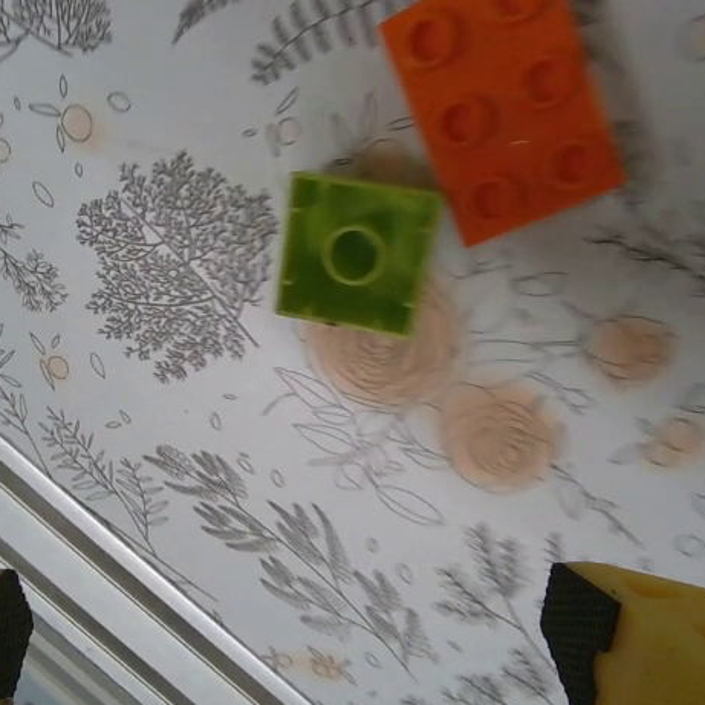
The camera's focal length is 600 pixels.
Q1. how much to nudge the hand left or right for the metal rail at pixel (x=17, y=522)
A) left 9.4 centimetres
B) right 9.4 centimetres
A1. A)

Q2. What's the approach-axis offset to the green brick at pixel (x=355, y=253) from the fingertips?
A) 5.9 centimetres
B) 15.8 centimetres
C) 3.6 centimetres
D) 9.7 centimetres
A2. A)

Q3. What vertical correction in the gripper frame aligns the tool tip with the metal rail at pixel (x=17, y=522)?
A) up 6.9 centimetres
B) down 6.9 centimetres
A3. B)

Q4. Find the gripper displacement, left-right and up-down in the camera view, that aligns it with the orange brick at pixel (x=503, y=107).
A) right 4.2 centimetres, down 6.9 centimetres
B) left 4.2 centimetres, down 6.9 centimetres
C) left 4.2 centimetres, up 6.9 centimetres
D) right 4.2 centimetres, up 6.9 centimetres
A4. D)

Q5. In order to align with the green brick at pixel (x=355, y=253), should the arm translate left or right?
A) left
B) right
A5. B)

